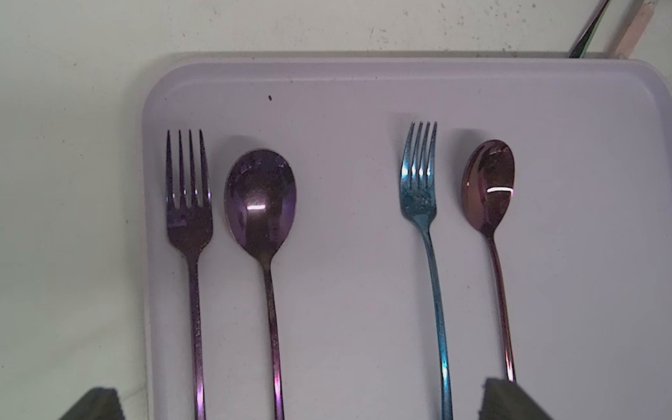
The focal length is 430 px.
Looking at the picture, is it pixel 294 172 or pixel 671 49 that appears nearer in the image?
pixel 294 172

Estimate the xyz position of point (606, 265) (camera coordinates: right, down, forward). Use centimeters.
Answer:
(18.4, 3.2, 34.3)

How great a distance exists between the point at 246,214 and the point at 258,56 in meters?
0.09

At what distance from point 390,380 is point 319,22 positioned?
0.670ft

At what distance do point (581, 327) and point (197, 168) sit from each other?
0.27m

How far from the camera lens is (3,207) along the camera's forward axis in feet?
0.62

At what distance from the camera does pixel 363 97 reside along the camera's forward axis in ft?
0.90

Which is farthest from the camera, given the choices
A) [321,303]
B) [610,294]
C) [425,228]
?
[610,294]

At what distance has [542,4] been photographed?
0.34 meters

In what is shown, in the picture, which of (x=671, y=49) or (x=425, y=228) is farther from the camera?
(x=671, y=49)

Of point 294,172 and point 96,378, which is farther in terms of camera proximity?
point 294,172

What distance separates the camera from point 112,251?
210mm

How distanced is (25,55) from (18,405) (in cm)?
15.8

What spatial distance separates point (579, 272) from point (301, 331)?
203mm

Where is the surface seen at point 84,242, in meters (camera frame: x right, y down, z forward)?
(-0.126, 0.015, 0.204)

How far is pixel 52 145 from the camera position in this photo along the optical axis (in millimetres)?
200

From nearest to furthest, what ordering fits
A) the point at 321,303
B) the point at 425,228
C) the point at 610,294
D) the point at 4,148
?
the point at 4,148
the point at 321,303
the point at 425,228
the point at 610,294

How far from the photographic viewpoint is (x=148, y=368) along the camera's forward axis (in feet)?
0.67

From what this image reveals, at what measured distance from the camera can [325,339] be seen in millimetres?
253

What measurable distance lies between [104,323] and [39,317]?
0.03 m

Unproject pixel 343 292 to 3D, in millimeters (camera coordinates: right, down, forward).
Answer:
(2, 43, 259)

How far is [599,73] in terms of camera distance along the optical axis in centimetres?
35.8

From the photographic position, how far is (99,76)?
21.0cm
